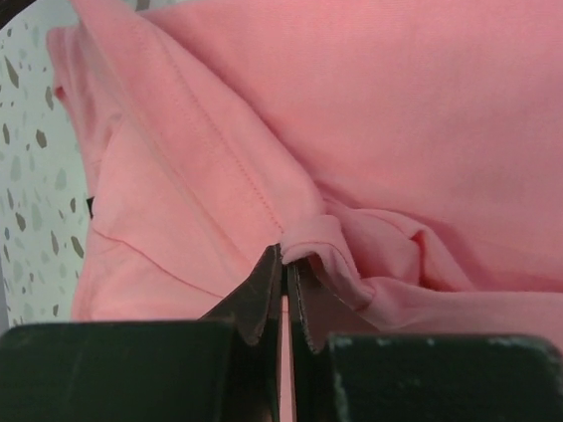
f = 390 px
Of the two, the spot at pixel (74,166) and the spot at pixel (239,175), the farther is the spot at pixel (74,166).
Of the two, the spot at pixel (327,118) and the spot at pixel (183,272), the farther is the spot at pixel (183,272).
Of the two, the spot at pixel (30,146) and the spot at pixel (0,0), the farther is the spot at pixel (30,146).
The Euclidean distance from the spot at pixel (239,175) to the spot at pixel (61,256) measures 0.238 m.
